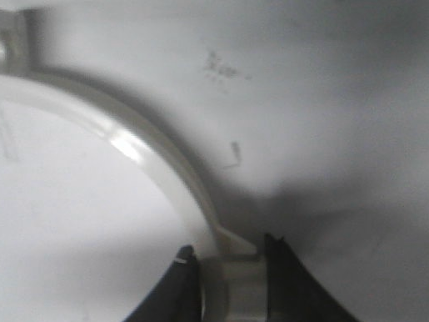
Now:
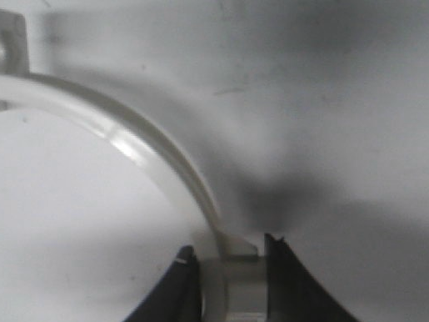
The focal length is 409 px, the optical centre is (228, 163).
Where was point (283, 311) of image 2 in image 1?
on the gripper
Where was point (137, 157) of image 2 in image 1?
moved
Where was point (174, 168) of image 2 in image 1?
moved
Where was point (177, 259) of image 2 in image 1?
on the gripper
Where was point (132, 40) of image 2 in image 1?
out of view
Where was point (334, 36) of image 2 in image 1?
out of view
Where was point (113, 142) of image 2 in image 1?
moved
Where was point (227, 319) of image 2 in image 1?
moved
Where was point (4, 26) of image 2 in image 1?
moved
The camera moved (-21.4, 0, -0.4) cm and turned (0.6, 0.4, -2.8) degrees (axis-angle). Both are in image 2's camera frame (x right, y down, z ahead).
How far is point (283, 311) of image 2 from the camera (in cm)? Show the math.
Match in image 1: it moves with the camera, so can't triangulate
Depth by eye: about 8.8 cm
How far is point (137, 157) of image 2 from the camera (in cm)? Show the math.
Match in image 1: it moved, so can't triangulate
Depth by eye: about 10.3 cm
